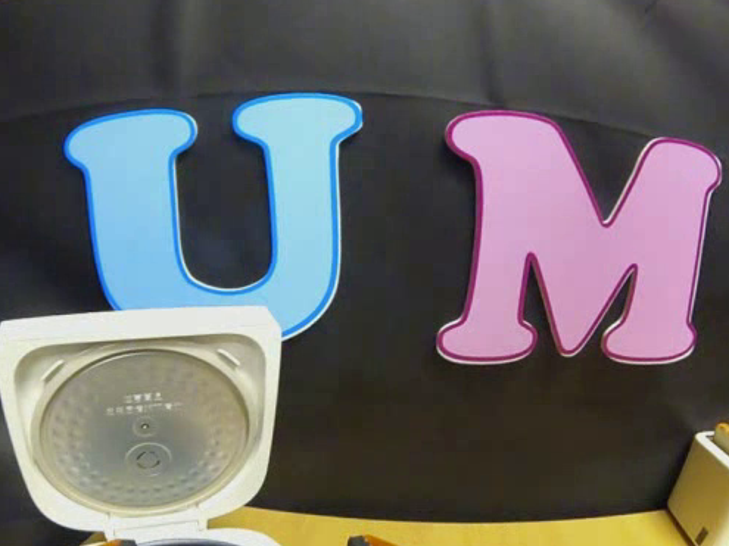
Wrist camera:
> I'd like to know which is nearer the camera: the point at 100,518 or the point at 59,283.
point at 100,518
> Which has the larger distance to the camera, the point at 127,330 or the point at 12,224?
point at 12,224
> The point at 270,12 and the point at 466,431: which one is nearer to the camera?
point at 270,12
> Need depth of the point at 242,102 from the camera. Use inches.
18.0
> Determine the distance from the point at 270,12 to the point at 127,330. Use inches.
16.0
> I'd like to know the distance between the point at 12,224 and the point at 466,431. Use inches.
25.8
